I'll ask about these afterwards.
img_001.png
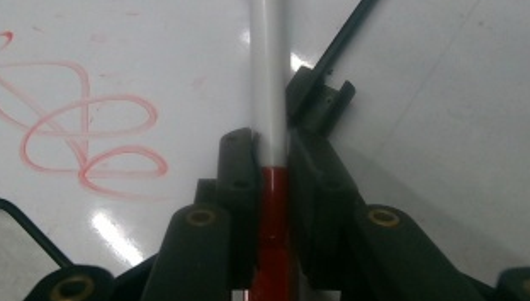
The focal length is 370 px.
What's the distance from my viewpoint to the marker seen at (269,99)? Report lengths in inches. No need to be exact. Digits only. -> 4
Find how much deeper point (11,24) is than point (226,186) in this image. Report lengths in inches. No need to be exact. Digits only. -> 3
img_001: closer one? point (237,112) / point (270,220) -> point (270,220)
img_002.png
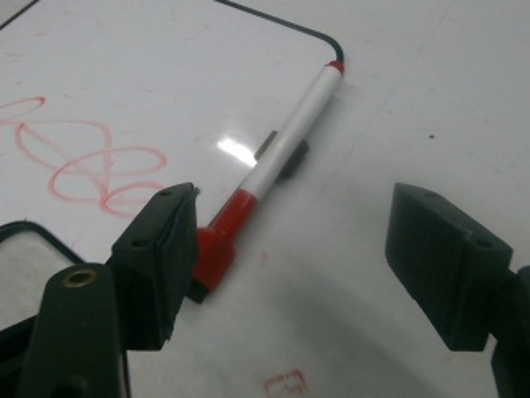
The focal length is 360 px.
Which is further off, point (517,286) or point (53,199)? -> point (53,199)
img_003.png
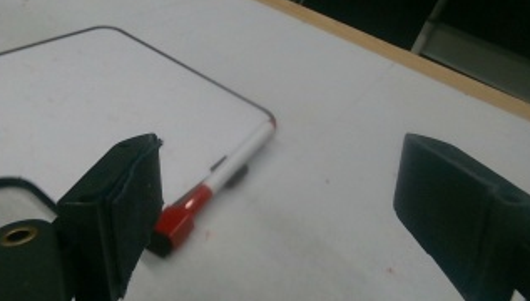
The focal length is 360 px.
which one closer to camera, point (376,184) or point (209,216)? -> point (209,216)
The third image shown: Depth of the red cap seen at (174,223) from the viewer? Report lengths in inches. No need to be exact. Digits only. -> 7
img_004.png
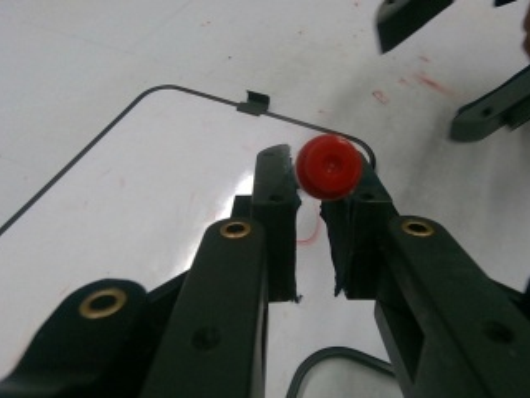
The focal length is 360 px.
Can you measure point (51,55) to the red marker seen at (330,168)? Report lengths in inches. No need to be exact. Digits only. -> 11
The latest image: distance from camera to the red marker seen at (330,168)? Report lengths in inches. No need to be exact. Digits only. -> 3
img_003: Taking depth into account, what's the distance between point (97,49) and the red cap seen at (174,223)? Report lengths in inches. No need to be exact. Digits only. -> 8
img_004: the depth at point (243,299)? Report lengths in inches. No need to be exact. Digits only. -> 2
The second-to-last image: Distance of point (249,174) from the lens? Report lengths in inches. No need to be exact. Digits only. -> 9
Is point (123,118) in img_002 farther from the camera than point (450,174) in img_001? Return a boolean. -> true
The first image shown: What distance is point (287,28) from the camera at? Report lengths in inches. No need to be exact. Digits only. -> 5
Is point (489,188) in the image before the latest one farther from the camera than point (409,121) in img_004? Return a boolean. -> false
